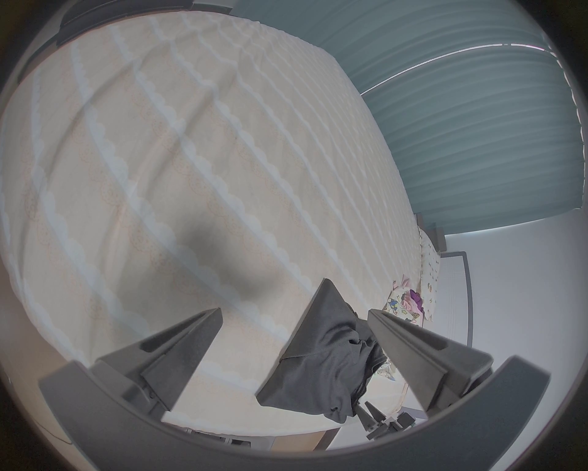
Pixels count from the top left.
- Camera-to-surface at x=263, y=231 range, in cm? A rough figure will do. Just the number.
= 19
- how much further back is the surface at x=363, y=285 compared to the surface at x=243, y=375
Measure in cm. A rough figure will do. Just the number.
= 21
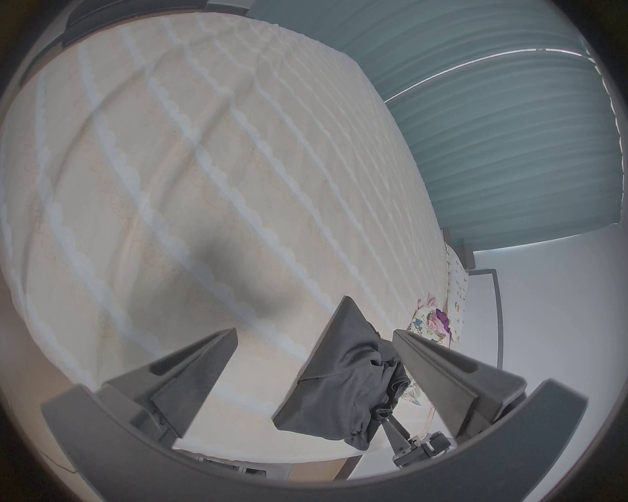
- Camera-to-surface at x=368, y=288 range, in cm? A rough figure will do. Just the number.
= 31
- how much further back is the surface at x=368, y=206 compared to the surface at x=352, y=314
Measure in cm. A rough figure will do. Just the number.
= 11
